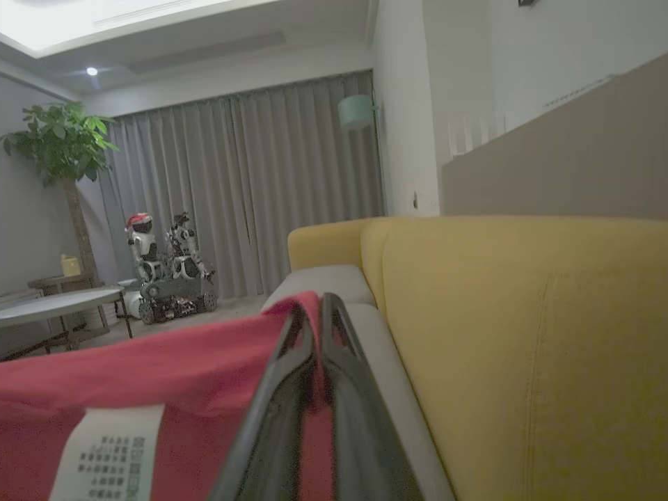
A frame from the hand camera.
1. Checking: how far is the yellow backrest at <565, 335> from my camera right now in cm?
32
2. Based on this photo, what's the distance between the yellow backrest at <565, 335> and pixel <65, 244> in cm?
380
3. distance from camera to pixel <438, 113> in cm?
162
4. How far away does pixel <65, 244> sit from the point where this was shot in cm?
300
